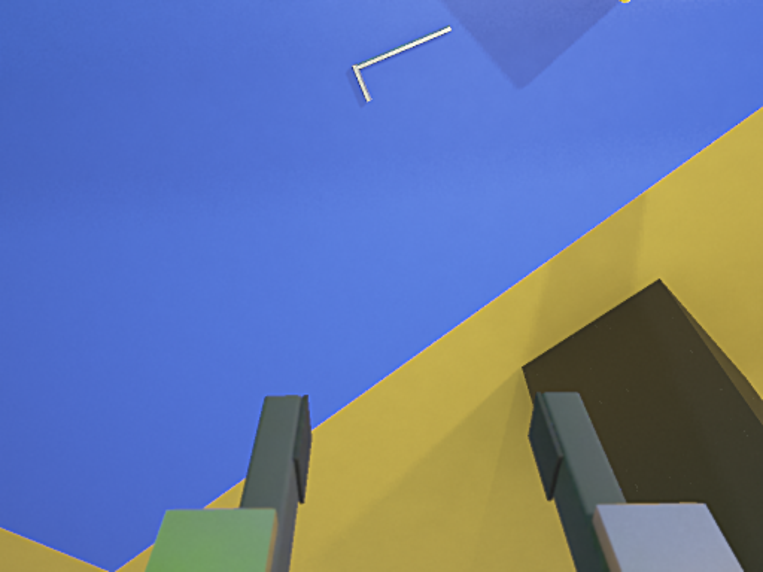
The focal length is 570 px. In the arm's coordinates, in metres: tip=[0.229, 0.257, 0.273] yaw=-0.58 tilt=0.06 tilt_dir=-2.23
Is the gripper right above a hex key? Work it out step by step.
Hex key: at (391, 54)
Spot straight below the gripper: (392, 70)
Gap right in the picture ≈ -0.001 m
Gap up in the picture ≈ 0.011 m
Picture right, in the arm's axes = (cos(yaw), sin(yaw)) = (cos(-0.58), sin(-0.58)) = (0.836, -0.548)
Picture up, in the arm's axes = (-sin(yaw), cos(yaw)) = (0.548, 0.836)
Move = gap right × picture right + gap up × picture up = -0.001 × (0.836, -0.548) + 0.011 × (0.548, 0.836) = (0.005, 0.010) m
New position = tip + move = (0.229, 0.257) + (0.005, 0.010) = (0.234, 0.267) m
Distance to move = √(0.005² + 0.010²) = 0.011 m
Lined up (within 0.02 m)? 0.011 < 0.02, so yes
